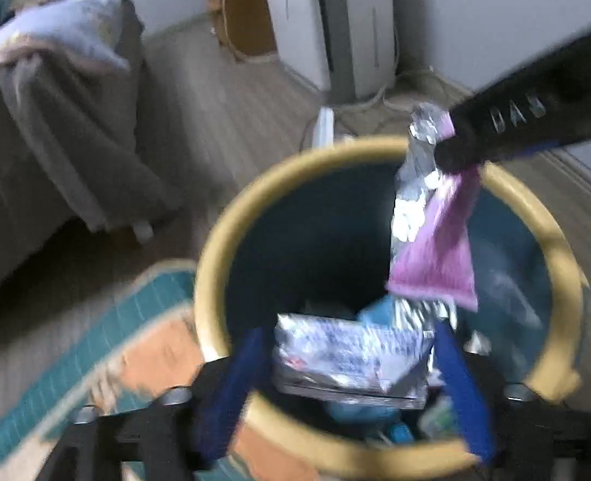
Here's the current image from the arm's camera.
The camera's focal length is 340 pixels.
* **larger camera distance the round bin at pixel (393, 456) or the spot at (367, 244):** The spot at (367, 244).
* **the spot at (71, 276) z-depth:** 65.9 cm.
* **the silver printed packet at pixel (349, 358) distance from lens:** 11.3 cm.
